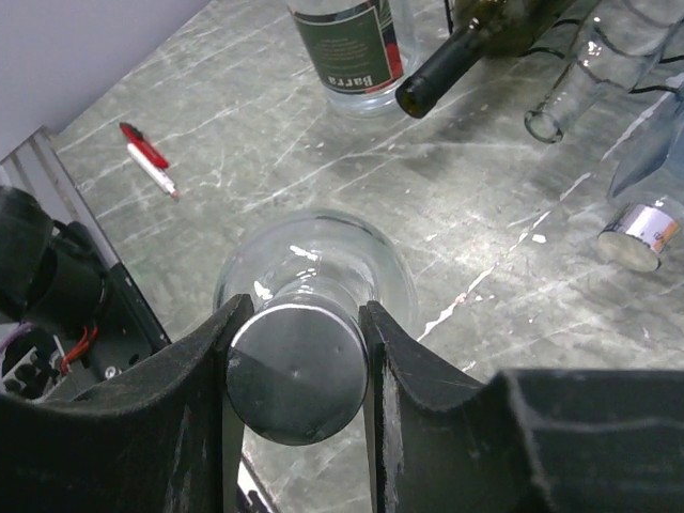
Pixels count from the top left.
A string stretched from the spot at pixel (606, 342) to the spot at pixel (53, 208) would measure 53.7 cm.
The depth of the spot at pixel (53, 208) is 50.0 cm.
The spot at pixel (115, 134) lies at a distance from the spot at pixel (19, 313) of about 27.4 cm.
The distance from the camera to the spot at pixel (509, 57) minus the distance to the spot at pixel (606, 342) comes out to 8.8 cm.
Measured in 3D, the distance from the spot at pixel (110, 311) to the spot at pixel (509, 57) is 39.9 cm.
